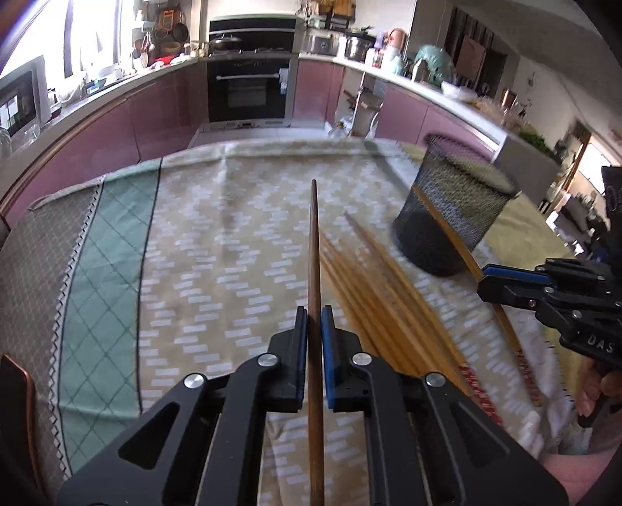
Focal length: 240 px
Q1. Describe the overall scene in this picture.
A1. Black gripper jaws in the foreground hold a thin wooden stick upright over a table with a patterned cloth, where more sticks lie in a loose bundle. Another gripper on the right, with a hand by it, holds a stick near a dark container. Behind the table is a kitchen with pinkish-purple cabinets, pale counters and an oven.

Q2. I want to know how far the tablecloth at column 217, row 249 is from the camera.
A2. 177 millimetres.

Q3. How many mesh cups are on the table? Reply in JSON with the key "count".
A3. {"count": 1}

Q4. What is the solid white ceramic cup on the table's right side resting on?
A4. The cup there is actually black mesh rather than white ceramic, and it rests on a patterned tablecloth.

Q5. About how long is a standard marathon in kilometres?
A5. A standard marathon is about 42.2 kilometres long.

